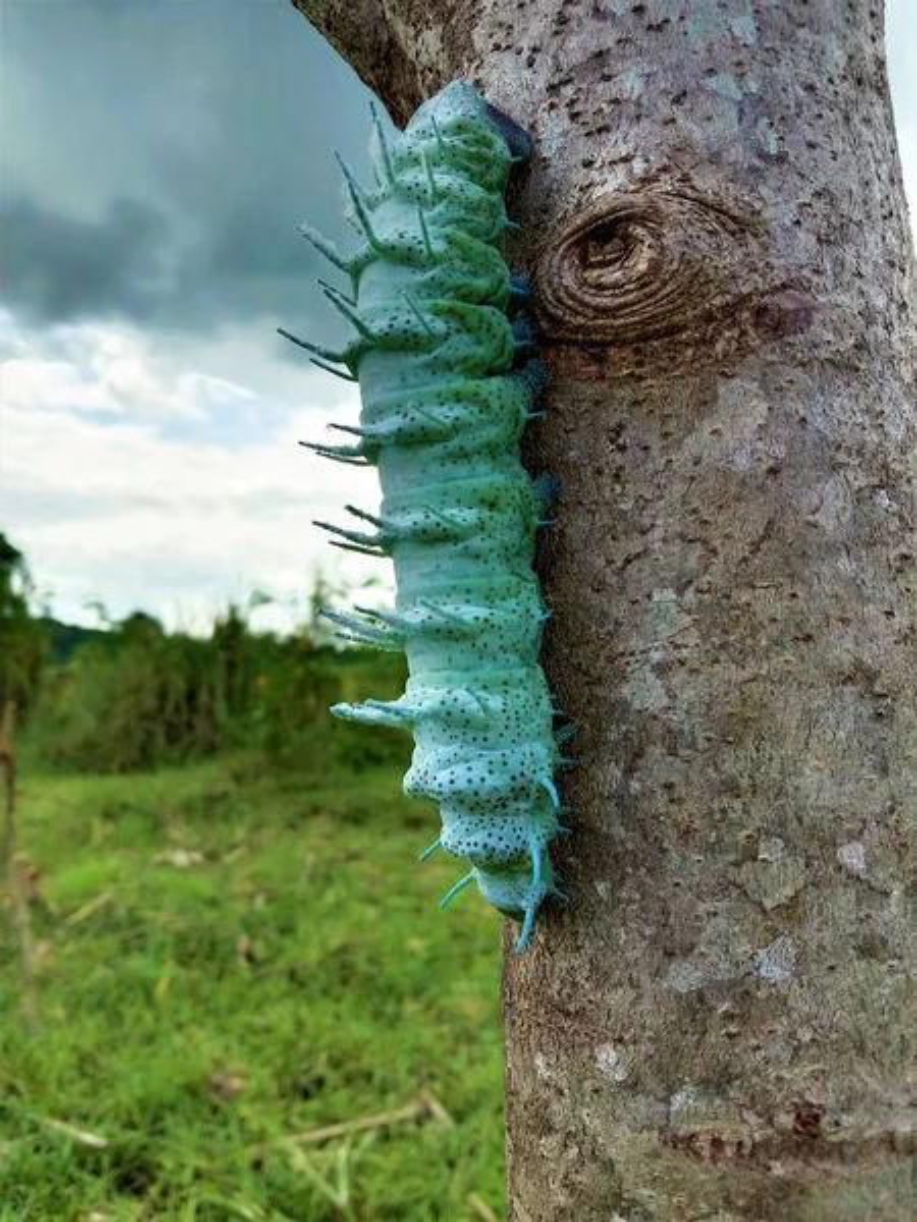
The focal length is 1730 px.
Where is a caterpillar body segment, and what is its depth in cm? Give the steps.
Position in the image: (455, 485)
Edge pixels: (418, 113), (522, 943)
Size in pixels = sqrt((522 - 418)^2 + (943 - 113)^2) = 836 px
True size: about 10.6 cm
Distance = focal length * true size / size in pixels = 1730 * 10.6 / 836 = 21.9 cm
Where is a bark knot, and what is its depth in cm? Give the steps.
Position in the image: (661, 282)
Edge pixels: (538, 278), (801, 298)
Size in pixels = sqrt((801 - 538)^2 + (298 - 278)^2) = 264 px
True size: about 3.1 cm
Distance = focal length * true size / size in pixels = 1730 * 3.1 / 264 = 20.3 cm
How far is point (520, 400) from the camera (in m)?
0.214
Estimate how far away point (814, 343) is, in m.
0.208
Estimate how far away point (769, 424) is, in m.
0.205
